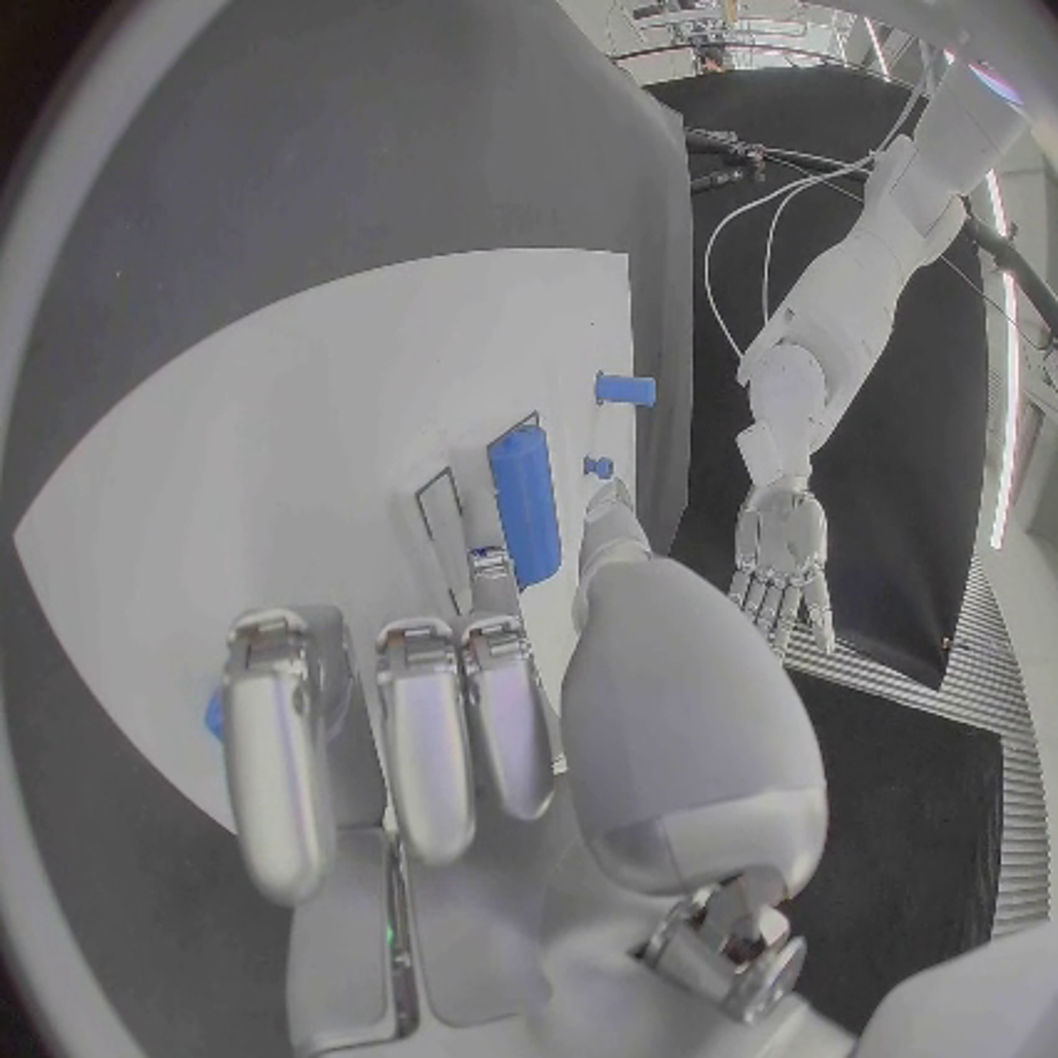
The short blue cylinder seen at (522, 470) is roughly 2.6 cm across.
